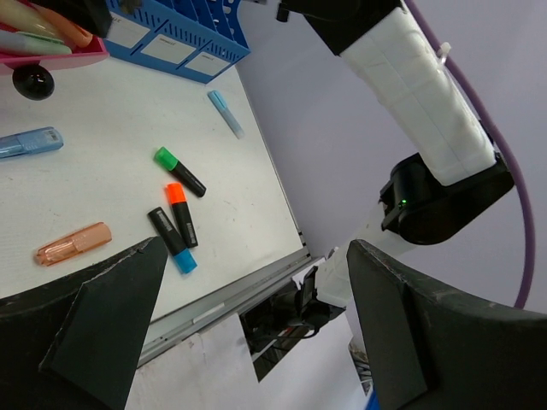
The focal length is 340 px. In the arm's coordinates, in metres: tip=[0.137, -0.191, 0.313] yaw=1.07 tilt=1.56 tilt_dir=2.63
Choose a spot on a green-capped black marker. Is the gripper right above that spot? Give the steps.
Green-capped black marker: pixel (164, 157)
Going straight down, the gripper lands: left of the image
Offset right in the image ≈ 0.099 m
Offset up in the image ≈ 0.312 m
Image right, in the arm's axes = (cos(yaw), sin(yaw)) = (cos(1.07), sin(1.07)) = (0.480, 0.877)
Image up, in the arm's axes = (-sin(yaw), cos(yaw)) = (-0.877, 0.480)
Move = offset right * image right + offset up * image up = 0.099 * (0.480, 0.877) + 0.312 * (-0.877, 0.480) = (-0.226, 0.237) m
New position = tip + move = (0.137, -0.191) + (-0.226, 0.237) = (-0.089, 0.046) m
Distance to move = sqrt((-0.226)^2 + 0.237^2) = 0.327 m
Lined up (within 0.02 m)? 0.327 >= 0.02, so no
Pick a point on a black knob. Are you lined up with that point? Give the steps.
Black knob: pixel (32, 80)
Going straight down, the gripper lands: left of the image
Offset right in the image ≈ -0.094 m (measured parallel to the ground, though from here the point appears right of the landing spot)
Offset up in the image ≈ 0.180 m
Image right, in the arm's axes = (cos(yaw), sin(yaw)) = (cos(1.07), sin(1.07)) = (0.480, 0.877)
Image up, in the arm's axes = (-sin(yaw), cos(yaw)) = (-0.877, 0.480)
Move = offset right * image right + offset up * image up = -0.094 * (0.480, 0.877) + 0.180 * (-0.877, 0.480) = (-0.203, 0.004) m
New position = tip + move = (0.137, -0.191) + (-0.203, 0.004) = (-0.066, -0.187) m
Distance to move = sqrt((-0.203)^2 + 0.004^2) = 0.203 m
Lined up (within 0.02 m)? 0.203 >= 0.02, so no
